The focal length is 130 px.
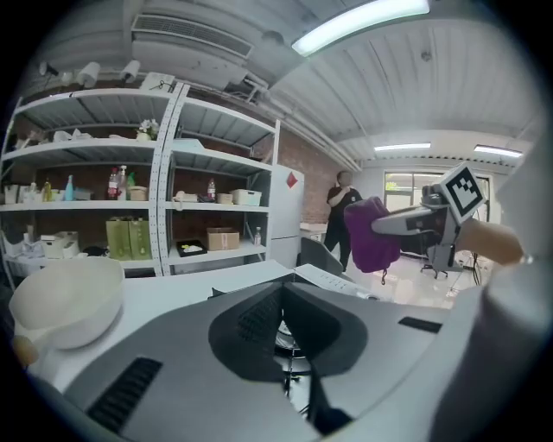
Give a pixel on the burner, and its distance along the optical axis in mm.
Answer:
[287, 337], 145 mm

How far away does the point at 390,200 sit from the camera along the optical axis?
136.26 inches

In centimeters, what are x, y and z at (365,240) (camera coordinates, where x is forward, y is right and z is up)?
(21.1, 15.8, -3.6)

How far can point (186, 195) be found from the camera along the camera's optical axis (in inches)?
35.90

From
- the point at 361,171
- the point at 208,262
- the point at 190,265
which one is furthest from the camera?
the point at 361,171

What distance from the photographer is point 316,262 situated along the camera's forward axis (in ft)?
3.283

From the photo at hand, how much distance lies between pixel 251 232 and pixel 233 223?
11.50 inches

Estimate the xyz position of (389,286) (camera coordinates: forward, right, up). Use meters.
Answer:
(1.647, 1.833, -1.088)

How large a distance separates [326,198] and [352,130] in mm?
1787

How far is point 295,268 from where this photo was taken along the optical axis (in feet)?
1.166

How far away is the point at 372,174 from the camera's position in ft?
12.326

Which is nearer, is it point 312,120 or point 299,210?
point 299,210

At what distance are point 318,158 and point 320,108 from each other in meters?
1.183

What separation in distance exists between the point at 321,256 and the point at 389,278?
6.973ft

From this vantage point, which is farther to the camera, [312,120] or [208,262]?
[312,120]

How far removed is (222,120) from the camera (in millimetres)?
1038

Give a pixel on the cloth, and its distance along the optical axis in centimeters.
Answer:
(372, 233), 20.0 centimeters

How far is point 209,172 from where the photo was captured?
4.754 ft

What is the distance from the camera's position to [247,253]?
1242mm
